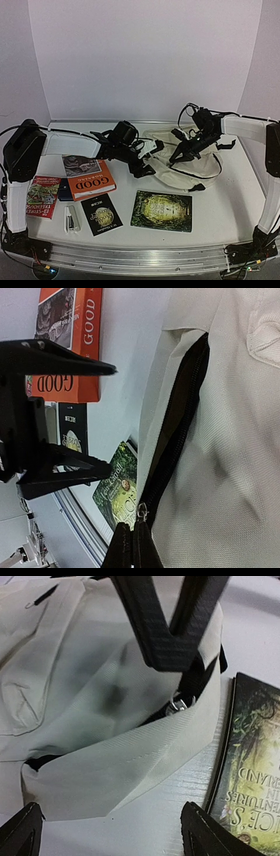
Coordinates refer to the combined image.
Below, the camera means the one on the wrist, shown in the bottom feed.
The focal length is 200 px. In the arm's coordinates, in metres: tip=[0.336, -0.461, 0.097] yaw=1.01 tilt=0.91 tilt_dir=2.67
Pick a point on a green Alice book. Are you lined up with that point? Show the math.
Green Alice book: at (265, 768)
Spot straight below the gripper: (125, 808)
Error right in the picture ≈ 0.141 m
Error up in the picture ≈ 0.021 m
Picture right, in the arm's axes = (cos(yaw), sin(yaw)) = (cos(1.01), sin(1.01)) = (0.532, 0.847)
Picture up, in the arm's axes = (-sin(yaw), cos(yaw)) = (-0.847, 0.532)
Move = error right × picture right + error up × picture up = 0.141 × (0.532, 0.847) + 0.021 × (-0.847, 0.532) = (0.057, 0.131) m
New position = tip + move = (0.336, -0.461) + (0.057, 0.131) = (0.393, -0.330) m
Length of the move = √(0.057² + 0.131²) = 0.143 m
Lined up (within 0.02 m)? 0.143 ≥ 0.02, so no
